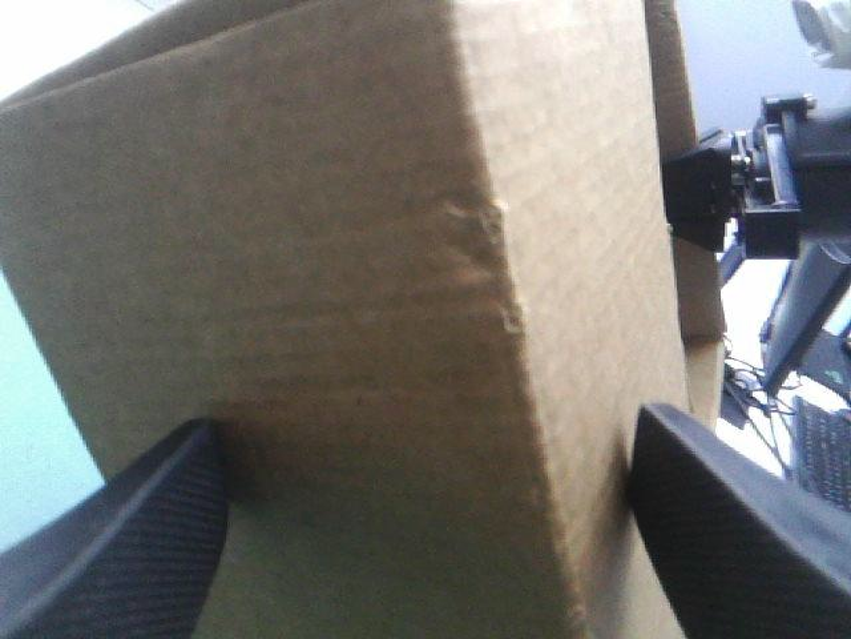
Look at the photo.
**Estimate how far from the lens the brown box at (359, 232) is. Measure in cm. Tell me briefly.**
Maybe 8.9 cm.

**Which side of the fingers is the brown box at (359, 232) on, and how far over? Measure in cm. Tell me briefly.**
Looks like 1.0 cm to the left.

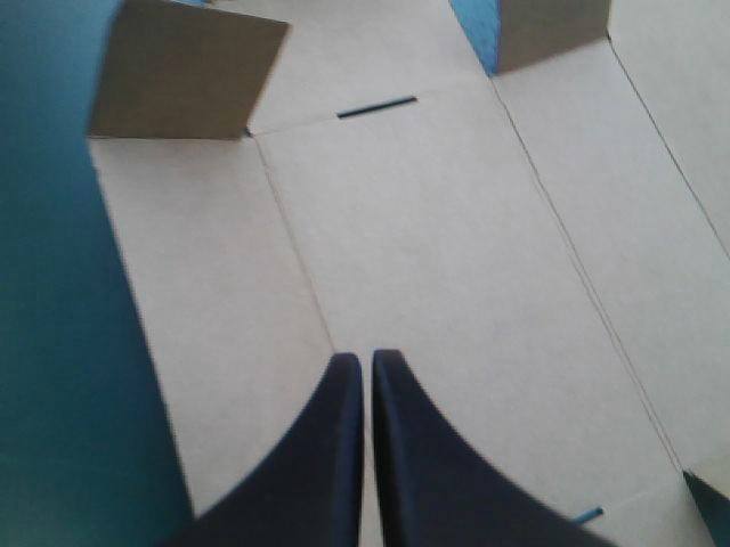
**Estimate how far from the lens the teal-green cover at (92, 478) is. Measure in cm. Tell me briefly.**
Maybe 29.6 cm.

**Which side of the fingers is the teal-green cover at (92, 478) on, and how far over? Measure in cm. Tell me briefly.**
Looks like 13.9 cm to the left.

